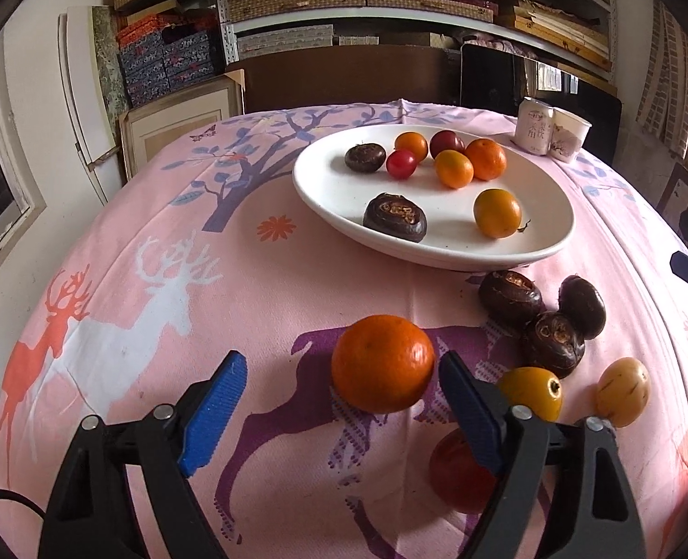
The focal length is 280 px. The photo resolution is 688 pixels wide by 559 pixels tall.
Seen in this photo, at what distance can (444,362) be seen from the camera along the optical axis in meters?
0.10

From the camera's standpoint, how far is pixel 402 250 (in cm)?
15.0

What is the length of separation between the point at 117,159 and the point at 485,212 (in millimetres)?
1525

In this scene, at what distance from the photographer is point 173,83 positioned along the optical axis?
0.89 meters

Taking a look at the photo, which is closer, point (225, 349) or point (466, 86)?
point (225, 349)

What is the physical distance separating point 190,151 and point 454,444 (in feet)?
1.66

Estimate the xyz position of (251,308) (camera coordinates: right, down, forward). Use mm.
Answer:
(-57, 18, 168)

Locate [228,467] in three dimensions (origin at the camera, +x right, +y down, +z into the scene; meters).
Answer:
(-0.054, 0.088, 0.103)

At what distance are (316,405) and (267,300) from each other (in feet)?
0.24

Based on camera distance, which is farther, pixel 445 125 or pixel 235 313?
pixel 445 125

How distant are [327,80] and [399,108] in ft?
2.15

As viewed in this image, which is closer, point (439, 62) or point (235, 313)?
point (235, 313)

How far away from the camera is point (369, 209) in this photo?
0.18 metres

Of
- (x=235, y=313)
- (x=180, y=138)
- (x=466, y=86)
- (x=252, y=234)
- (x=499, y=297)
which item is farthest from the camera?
(x=466, y=86)

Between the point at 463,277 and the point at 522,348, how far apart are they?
63mm

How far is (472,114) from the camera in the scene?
18.31 inches

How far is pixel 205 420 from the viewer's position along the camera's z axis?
2.87 inches

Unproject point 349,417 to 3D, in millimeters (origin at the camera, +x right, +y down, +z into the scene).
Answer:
(3, 65, 122)

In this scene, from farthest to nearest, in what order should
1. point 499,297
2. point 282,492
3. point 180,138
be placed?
point 180,138 > point 499,297 > point 282,492

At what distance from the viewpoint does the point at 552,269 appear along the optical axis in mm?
180

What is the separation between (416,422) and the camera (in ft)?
0.39

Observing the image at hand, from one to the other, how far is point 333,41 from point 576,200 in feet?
3.54

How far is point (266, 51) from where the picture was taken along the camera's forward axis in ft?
2.76
